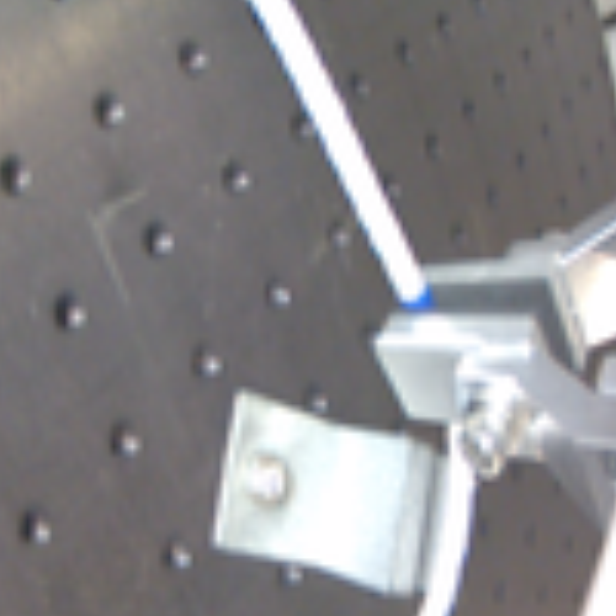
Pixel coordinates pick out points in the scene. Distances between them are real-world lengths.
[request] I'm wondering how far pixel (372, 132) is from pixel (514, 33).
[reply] 9.2 cm
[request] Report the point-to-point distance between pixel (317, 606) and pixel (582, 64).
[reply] 22.1 cm
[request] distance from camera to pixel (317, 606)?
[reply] 17.4 cm
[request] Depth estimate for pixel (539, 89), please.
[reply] 25.4 cm
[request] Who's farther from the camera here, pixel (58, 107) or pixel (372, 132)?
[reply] pixel (372, 132)
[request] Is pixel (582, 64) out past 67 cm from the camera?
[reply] no
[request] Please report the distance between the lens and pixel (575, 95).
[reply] 27.6 cm
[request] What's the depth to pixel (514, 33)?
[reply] 24.4 cm
